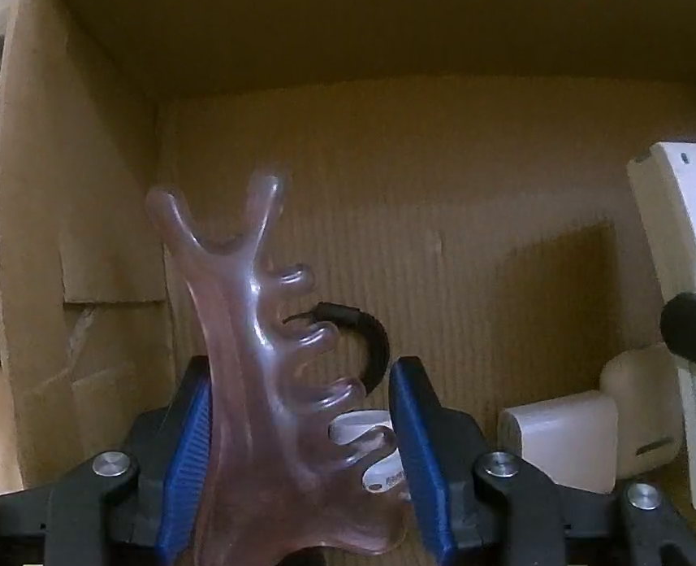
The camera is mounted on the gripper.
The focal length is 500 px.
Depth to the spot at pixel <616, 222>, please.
About 19.1 cm

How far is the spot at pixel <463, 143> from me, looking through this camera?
About 18.7 cm

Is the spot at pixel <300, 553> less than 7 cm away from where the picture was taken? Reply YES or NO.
NO

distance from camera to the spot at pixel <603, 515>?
About 7.0 cm

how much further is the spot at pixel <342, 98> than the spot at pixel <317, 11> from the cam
About 5.6 cm

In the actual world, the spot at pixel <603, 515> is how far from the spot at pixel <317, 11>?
About 14.0 cm

